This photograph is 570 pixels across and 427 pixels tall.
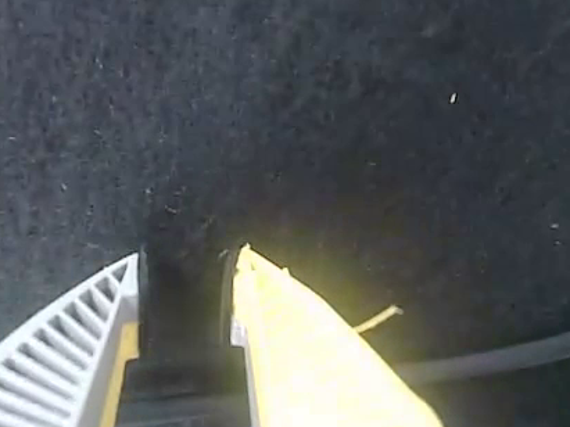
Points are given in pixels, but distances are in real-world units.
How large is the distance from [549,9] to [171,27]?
69 millimetres

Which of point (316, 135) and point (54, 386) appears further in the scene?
point (316, 135)

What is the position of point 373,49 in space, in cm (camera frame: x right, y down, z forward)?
(1.6, -3.1, 11.9)

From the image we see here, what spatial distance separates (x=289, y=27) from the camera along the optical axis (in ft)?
0.382

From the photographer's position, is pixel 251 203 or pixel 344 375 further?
pixel 251 203

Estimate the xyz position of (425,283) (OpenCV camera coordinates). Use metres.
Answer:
(0.027, 0.013, 0.127)

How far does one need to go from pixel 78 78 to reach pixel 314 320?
6.2 cm

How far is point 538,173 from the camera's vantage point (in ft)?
0.411

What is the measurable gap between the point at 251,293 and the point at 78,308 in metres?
0.030

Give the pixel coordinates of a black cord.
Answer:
(559, 345)

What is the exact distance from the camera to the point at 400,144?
12.2cm

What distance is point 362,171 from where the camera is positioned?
12.2cm

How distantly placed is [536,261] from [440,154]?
28 mm

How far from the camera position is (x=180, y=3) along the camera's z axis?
0.373ft

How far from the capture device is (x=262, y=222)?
122 millimetres

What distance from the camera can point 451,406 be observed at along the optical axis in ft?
0.431

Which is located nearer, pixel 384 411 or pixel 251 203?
pixel 384 411

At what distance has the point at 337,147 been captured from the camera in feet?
0.397
